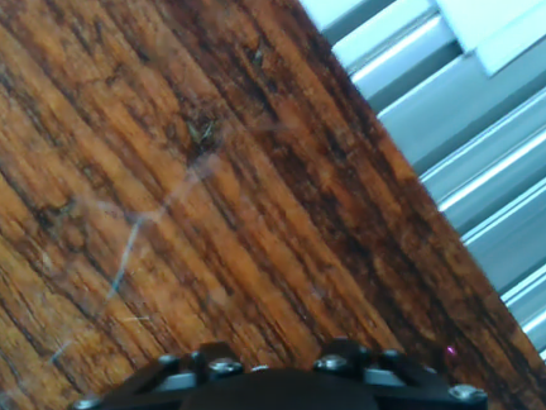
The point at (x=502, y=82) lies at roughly 280 mm from the camera.
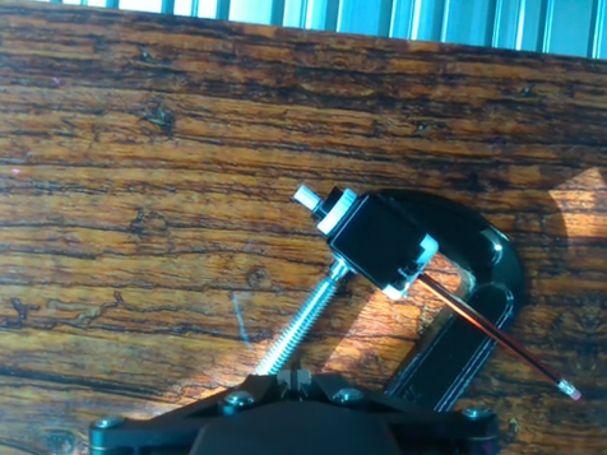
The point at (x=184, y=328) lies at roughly 428 mm from the camera.
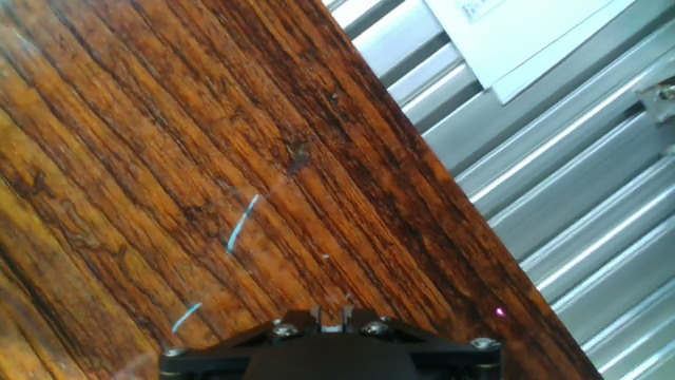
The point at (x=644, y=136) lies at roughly 335 mm from the camera.
